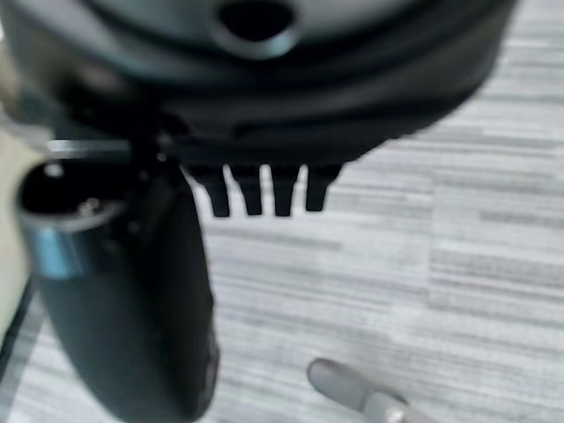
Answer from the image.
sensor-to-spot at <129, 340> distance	8.4 cm.
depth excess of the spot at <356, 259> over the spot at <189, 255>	48.8 cm.
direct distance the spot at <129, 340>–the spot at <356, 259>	54.8 cm.
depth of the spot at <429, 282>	54.5 cm.
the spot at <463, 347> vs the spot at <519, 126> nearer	The spot at <463, 347>.
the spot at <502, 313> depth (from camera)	50.3 cm.
